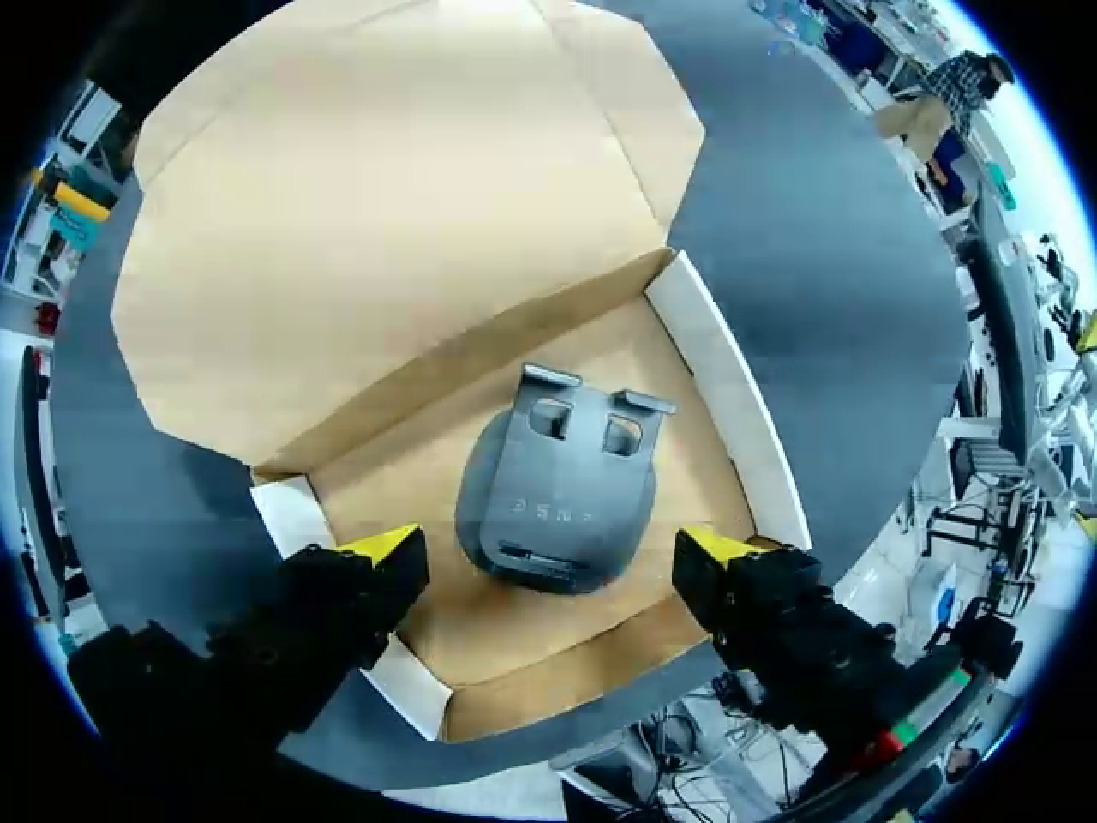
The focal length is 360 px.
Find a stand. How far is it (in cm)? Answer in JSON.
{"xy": [554, 491], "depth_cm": 12.9}
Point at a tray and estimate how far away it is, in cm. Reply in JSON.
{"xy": [712, 384], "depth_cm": 14.4}
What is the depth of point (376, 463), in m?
0.143
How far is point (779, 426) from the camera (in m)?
0.163
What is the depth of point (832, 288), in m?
0.173
